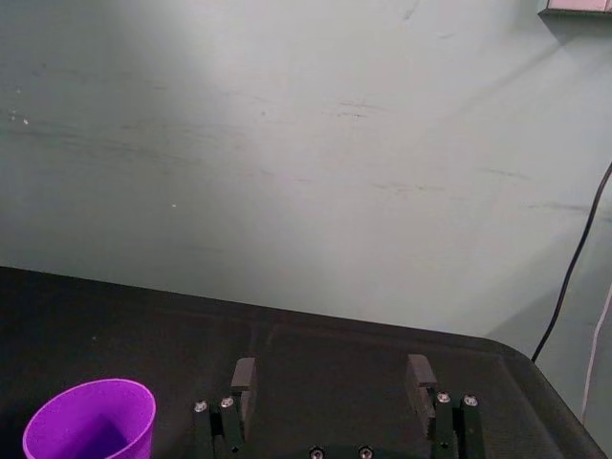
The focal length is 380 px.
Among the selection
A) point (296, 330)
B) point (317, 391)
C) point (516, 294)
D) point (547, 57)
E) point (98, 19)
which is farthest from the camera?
point (516, 294)

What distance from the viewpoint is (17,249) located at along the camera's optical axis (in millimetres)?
881

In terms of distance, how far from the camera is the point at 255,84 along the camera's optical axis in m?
0.716

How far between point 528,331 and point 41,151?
1132 mm

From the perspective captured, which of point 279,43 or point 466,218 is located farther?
point 466,218

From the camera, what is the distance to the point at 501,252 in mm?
778

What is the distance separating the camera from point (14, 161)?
811mm

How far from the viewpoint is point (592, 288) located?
0.786 metres

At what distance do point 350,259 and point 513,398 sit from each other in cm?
44.1

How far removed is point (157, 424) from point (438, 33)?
718 millimetres

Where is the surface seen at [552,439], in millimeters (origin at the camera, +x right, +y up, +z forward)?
(233, -198, 353)

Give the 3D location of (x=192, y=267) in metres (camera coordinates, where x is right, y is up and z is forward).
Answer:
(-0.252, -0.084, 0.843)

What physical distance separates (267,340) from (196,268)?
44.9 centimetres

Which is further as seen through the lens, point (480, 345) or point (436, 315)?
point (436, 315)

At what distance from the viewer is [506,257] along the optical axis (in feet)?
2.562

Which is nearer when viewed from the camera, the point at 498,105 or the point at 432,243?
the point at 498,105

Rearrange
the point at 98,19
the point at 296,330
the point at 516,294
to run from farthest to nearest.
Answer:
1. the point at 516,294
2. the point at 98,19
3. the point at 296,330

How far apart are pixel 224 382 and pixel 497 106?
66.1 cm

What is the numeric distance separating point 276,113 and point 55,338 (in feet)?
1.704

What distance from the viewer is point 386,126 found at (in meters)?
0.718

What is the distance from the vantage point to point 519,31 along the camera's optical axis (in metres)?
0.651

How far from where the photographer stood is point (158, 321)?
0.453m

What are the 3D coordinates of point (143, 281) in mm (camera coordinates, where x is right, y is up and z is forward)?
(-374, -120, 868)
